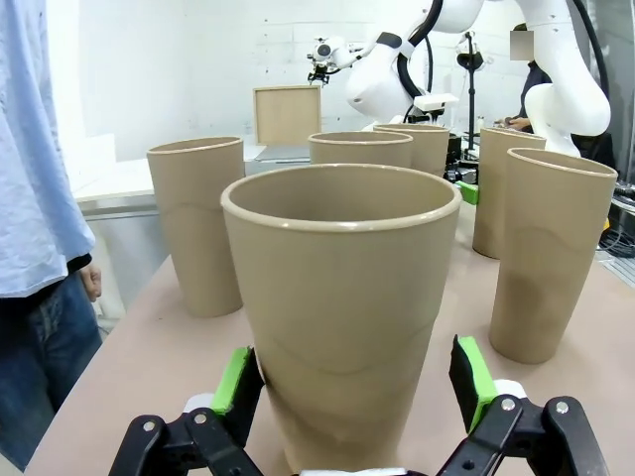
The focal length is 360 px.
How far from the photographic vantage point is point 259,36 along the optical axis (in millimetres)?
2843

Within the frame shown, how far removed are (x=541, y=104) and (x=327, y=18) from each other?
2.799 m

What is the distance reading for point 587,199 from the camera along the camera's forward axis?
17.2 centimetres

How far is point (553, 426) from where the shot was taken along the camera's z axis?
2.95 inches

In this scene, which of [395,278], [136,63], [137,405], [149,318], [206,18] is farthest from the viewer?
[206,18]

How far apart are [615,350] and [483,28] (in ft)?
11.187

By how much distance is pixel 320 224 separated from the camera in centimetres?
8.2

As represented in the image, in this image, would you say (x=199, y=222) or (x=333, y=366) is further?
(x=199, y=222)

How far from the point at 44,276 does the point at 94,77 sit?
5.285ft

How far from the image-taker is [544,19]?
527 mm

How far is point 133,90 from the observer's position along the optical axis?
1.852 meters

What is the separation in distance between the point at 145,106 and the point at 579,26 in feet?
12.199

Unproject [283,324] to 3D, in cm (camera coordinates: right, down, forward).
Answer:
(-1.0, 2.3, 9.9)

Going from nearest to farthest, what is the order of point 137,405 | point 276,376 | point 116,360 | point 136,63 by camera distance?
point 276,376
point 137,405
point 116,360
point 136,63

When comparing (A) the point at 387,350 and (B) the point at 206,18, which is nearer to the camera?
(A) the point at 387,350

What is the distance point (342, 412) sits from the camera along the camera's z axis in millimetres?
114

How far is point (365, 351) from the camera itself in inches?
3.95

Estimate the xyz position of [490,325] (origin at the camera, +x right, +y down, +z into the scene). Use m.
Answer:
(0.144, 0.068, 0.272)

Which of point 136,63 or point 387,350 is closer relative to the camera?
point 387,350

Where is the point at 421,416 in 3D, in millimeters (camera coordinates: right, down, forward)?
(68, 114, 211)

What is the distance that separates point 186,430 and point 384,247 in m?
0.077

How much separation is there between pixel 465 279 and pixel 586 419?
1.035 feet

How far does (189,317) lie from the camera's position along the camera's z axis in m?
0.326
